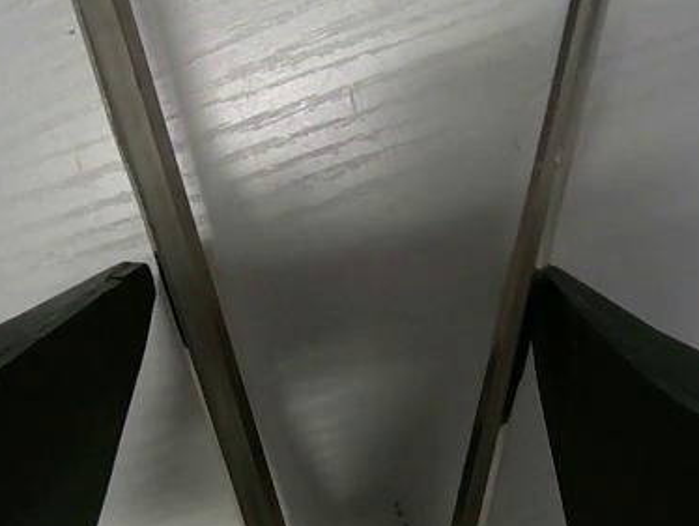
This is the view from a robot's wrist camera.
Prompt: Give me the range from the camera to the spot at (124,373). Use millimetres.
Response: 140 mm from the camera.

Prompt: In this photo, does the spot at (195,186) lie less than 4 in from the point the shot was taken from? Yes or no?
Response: no

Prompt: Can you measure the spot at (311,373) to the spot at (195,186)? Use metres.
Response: Around 0.047 m, point to point.

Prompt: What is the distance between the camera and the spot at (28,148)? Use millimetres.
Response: Around 158 mm.

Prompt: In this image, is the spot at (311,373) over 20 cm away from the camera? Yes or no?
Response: no

